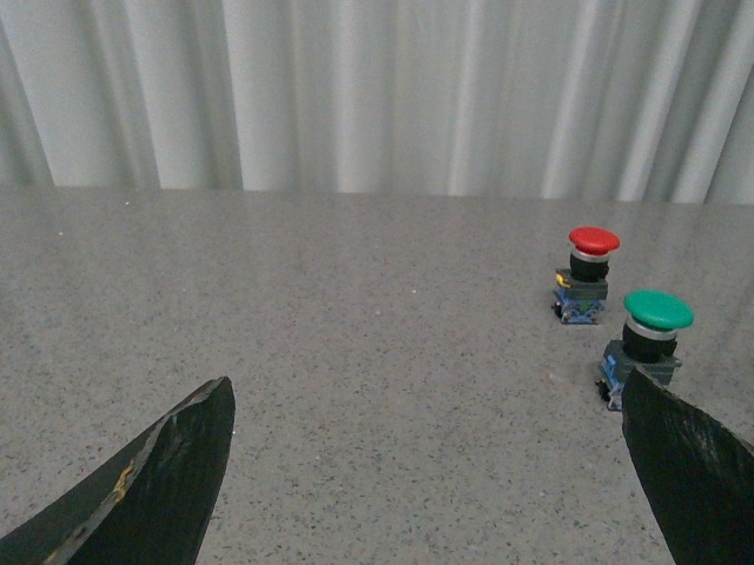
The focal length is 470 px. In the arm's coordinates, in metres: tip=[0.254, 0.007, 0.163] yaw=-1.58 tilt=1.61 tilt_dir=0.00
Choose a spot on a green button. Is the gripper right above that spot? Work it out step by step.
Green button: at (647, 343)
Spot straight below the gripper: below the image
Error right in the image ≈ 0.158 m
Error up in the image ≈ 0.155 m
Image right, in the arm's axes = (cos(yaw), sin(yaw)) = (cos(-1.58), sin(-1.58)) = (-0.009, -1.000)
Image up, in the arm's axes = (-sin(yaw), cos(yaw)) = (1.000, -0.009)
Move = error right · image right + error up · image up = 0.158 · (-0.009, -1.000) + 0.155 · (1.000, -0.009) = (0.154, -0.159) m
New position = tip + move = (0.254, 0.007) + (0.154, -0.159) = (0.408, -0.152) m
Distance to move = √(0.154² + (-0.159)²) = 0.221 m
Lined up (within 0.02 m)? 0.221 ≥ 0.02, so no
